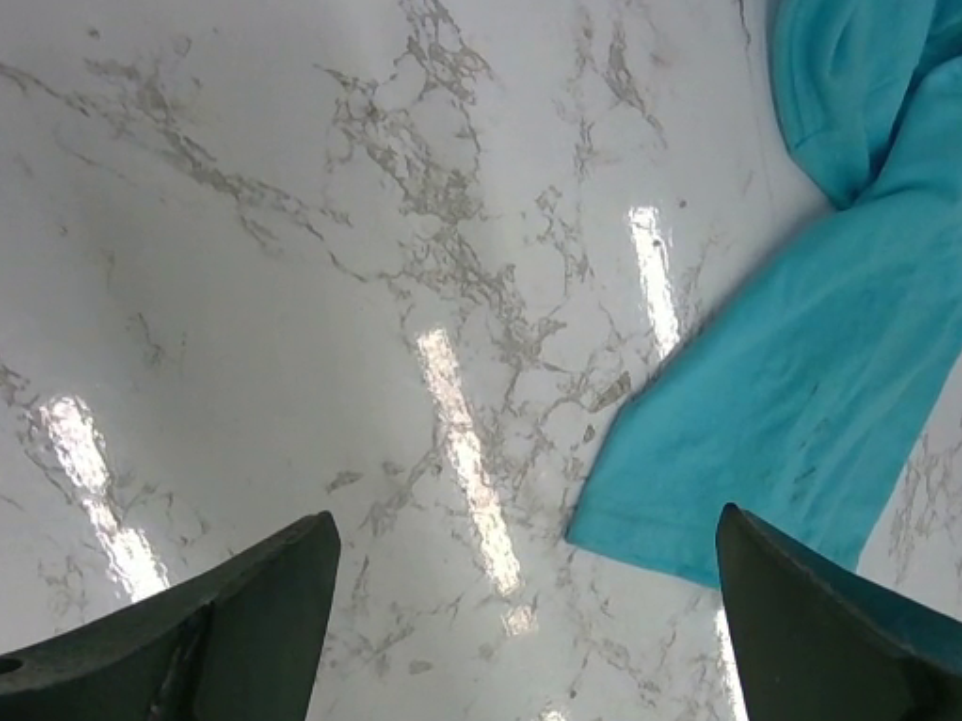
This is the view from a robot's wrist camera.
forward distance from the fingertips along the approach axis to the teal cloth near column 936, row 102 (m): 0.275
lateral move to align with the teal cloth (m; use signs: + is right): 0.202
